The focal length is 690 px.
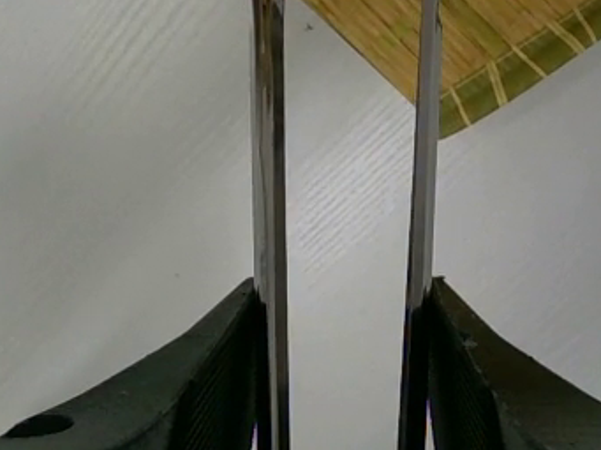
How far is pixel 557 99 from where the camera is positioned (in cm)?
29.6

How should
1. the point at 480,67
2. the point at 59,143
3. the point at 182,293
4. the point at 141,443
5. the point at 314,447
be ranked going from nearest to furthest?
the point at 141,443 → the point at 480,67 → the point at 59,143 → the point at 182,293 → the point at 314,447

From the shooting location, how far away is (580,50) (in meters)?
0.25

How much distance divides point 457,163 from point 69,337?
0.702 ft

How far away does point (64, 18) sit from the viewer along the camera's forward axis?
29.9 cm

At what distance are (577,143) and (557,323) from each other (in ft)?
0.31

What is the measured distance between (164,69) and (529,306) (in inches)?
8.14

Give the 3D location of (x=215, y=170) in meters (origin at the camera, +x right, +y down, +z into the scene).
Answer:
(-0.038, -0.025, 0.322)

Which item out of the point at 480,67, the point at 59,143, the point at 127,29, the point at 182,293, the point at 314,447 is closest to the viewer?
the point at 480,67

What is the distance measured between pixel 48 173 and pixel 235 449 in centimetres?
25.6

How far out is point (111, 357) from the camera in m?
0.37

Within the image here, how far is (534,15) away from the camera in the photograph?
0.26 meters

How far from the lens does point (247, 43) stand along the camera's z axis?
29.6cm

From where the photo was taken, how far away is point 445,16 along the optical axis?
265 millimetres

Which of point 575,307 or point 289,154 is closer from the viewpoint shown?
point 289,154

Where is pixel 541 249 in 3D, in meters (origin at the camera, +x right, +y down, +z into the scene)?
(0.116, 0.012, 0.325)

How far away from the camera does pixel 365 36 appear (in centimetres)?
26.8

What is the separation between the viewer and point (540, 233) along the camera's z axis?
0.32 metres

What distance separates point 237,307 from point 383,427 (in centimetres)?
27.4

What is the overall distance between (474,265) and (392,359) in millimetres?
66

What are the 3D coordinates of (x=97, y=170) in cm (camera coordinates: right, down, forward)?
(-9.3, -2.5, 32.6)

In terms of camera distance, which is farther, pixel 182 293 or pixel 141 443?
pixel 182 293
